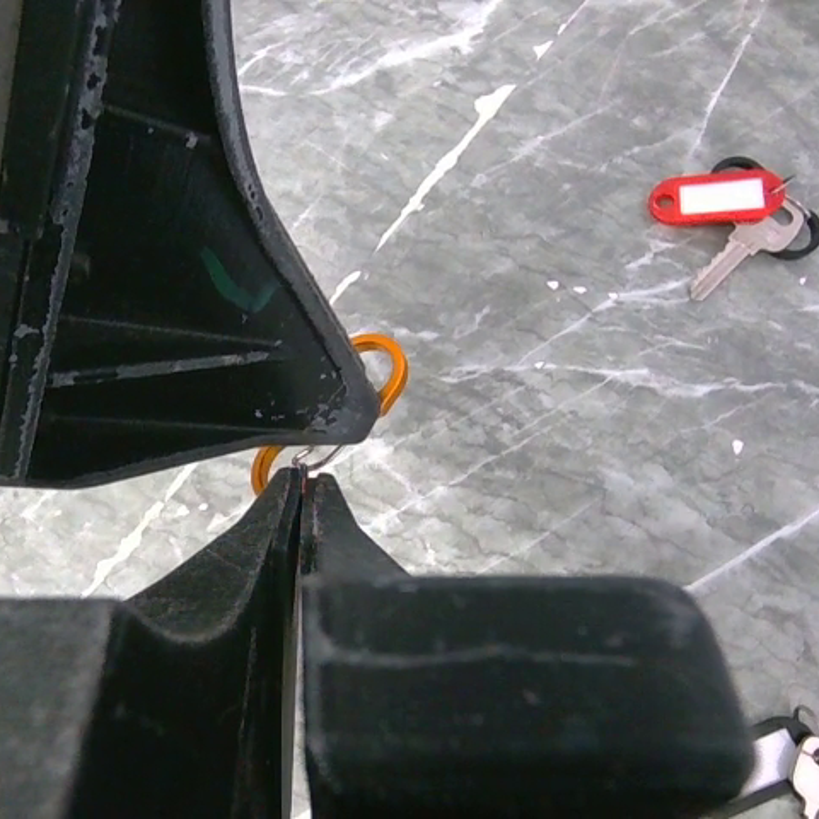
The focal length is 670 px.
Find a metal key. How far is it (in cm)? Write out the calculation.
Location: (753, 238)
Edge pixels: (692, 280), (802, 211)
Size in pixels = √((802 − 692)² + (280 − 211)²) = 130 px
Actual size ≈ 5.0 cm
Distance = focal length × actual size ÷ size in pixels = 670 × 5.0 ÷ 130 = 25.8 cm
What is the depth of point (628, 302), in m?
0.271
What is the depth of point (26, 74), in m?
0.066
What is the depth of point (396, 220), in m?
0.291
